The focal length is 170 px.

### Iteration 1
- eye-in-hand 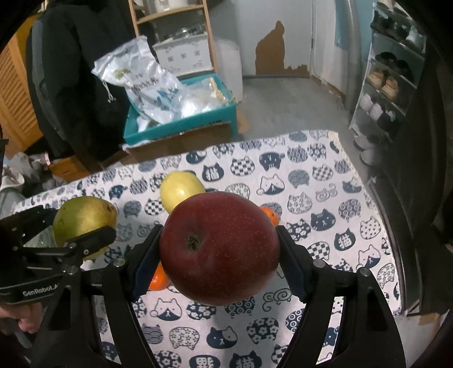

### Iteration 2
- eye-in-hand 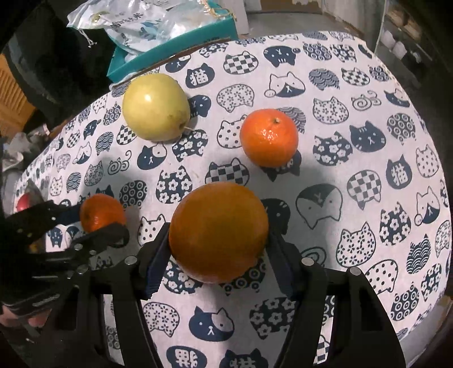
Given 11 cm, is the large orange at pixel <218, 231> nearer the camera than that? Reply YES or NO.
YES
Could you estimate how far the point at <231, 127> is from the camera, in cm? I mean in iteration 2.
17.3
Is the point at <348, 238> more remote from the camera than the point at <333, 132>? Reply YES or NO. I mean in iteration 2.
NO
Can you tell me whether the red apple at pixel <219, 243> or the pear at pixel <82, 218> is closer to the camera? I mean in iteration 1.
red apple
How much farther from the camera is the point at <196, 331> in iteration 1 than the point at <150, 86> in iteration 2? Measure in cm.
3.4
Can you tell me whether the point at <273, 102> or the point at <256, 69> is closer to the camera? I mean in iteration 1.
point at <273, 102>
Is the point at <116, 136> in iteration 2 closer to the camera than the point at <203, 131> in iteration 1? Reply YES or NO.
YES
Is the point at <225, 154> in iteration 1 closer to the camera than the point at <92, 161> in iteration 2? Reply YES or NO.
NO
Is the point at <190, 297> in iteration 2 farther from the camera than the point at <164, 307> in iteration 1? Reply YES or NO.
NO
